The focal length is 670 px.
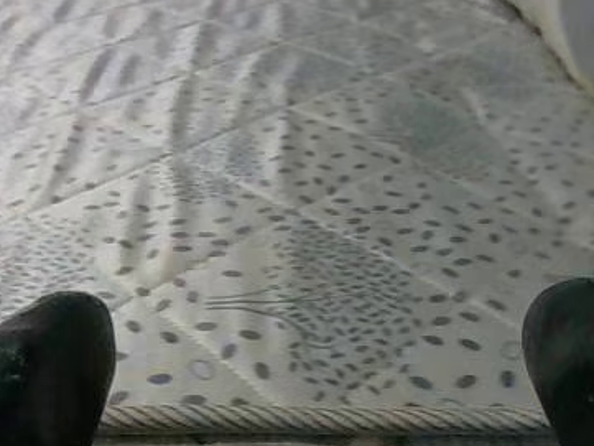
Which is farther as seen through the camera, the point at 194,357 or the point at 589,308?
the point at 194,357

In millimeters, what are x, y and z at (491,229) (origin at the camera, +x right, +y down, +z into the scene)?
(97, 4, 340)

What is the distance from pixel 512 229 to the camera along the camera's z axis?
0.34m

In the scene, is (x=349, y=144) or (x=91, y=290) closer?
(x=91, y=290)

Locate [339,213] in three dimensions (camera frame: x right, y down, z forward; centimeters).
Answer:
(2.1, -0.4, 34.4)

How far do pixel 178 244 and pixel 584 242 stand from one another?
20.2cm

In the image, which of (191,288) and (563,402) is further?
(191,288)

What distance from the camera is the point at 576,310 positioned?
3.63 inches

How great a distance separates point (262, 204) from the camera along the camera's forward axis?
1.149 ft

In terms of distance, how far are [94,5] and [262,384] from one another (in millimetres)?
528

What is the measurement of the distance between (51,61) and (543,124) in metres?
0.37

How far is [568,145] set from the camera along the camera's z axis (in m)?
0.43

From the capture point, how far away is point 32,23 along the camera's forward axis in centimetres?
61.7

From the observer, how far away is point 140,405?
235 mm

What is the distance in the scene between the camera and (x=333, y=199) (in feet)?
1.16

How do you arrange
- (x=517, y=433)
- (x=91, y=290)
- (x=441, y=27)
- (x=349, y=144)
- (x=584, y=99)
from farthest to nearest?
(x=441, y=27), (x=584, y=99), (x=349, y=144), (x=91, y=290), (x=517, y=433)

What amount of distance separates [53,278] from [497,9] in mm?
518

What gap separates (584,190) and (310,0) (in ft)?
1.26

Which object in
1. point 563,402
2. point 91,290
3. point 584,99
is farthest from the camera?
point 584,99

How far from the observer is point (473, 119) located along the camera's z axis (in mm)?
457

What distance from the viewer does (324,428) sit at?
0.757 feet

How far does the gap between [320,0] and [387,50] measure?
0.15 meters

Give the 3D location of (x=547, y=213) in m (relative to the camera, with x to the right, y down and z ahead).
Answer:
(0.133, -0.004, 0.361)
